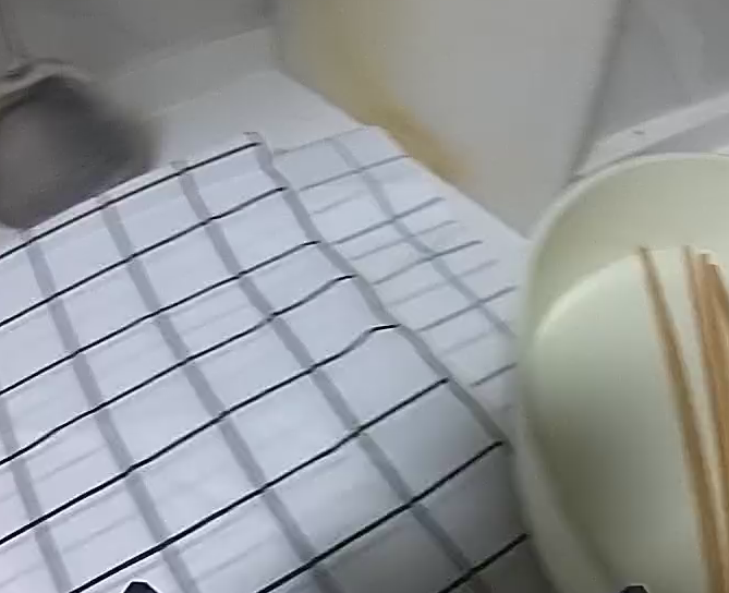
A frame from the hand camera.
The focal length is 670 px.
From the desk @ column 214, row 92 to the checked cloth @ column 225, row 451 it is 13 inches.
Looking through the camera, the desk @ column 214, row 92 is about 20 inches away.
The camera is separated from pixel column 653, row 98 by 15 inches.
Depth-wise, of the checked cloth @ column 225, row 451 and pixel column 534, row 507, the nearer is pixel column 534, row 507.
